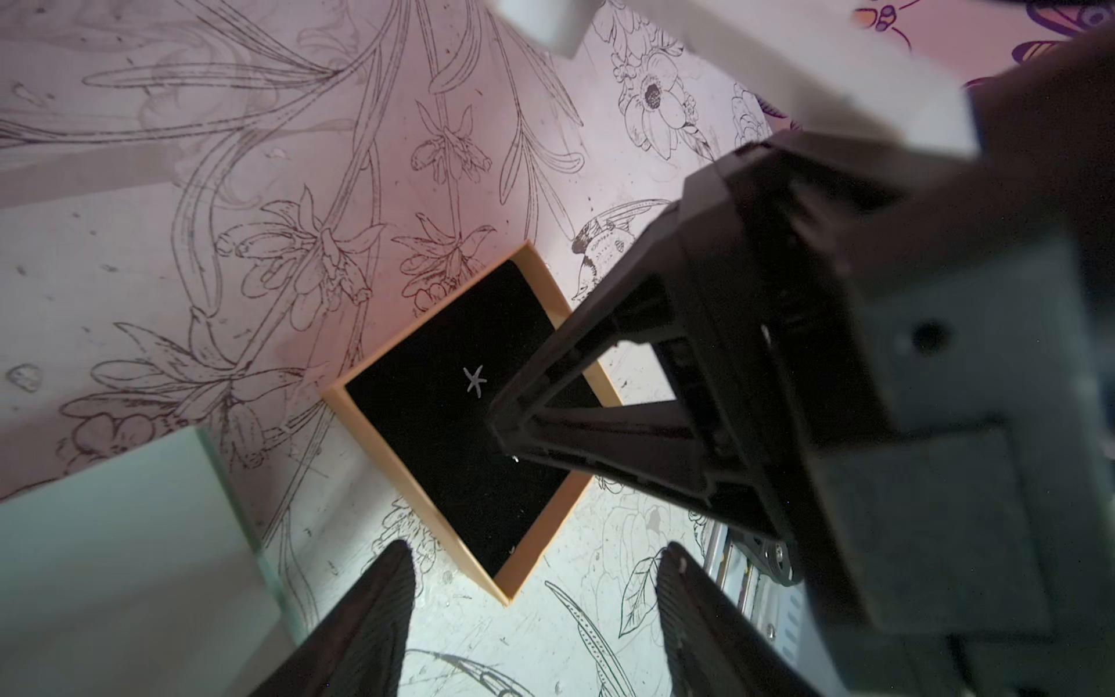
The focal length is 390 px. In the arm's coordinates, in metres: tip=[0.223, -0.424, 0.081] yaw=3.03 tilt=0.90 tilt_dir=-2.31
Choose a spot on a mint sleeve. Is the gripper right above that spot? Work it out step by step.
Mint sleeve: pixel (120, 544)
Spot straight below the gripper: (454, 528)
Offset right in the image ≈ -0.078 m
Offset up in the image ≈ 0.008 m, ignoring height (the point only appears below the landing spot because of the viewpoint)
Image right, in the arm's axes = (cos(yaw), sin(yaw)) = (cos(3.03), sin(3.03)) = (-0.994, 0.111)
Image up, in the arm's axes = (-sin(yaw), cos(yaw)) = (-0.111, -0.994)
Move = offset right × image right + offset up × image up = -0.078 × (-0.994, 0.111) + 0.008 × (-0.111, -0.994) = (0.077, -0.017) m
New position = tip + move = (0.223, -0.424) + (0.077, -0.017) = (0.300, -0.441) m
Distance to move = √(0.077² + (-0.017)²) = 0.079 m
Lined up (within 0.02 m)? 0.079 ≥ 0.02, so no
